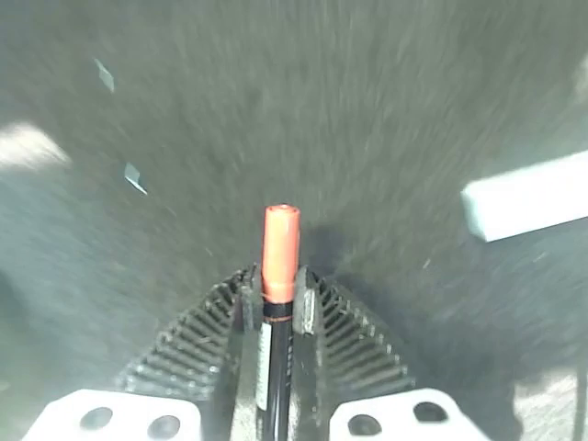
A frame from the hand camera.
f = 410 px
If x were measured rightward from the left edge, which of the white block @ x=529, y=203 and the image centre would have the higher x, the centre or the object?
A: the object
B: the centre
A
Suppose the white block @ x=529, y=203 gets bumped rightward in the photo. Does that move it toward the centre?
A: yes
B: no
B
